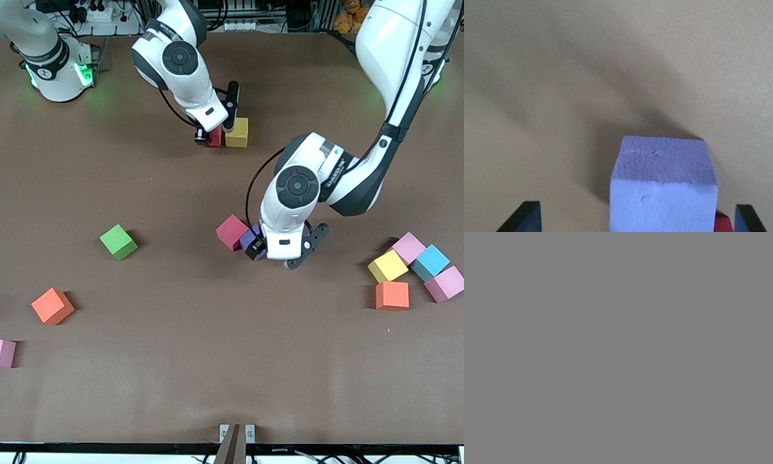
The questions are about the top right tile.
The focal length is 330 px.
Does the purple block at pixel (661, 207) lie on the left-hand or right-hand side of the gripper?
right
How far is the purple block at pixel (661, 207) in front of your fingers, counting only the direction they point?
0.5 inches
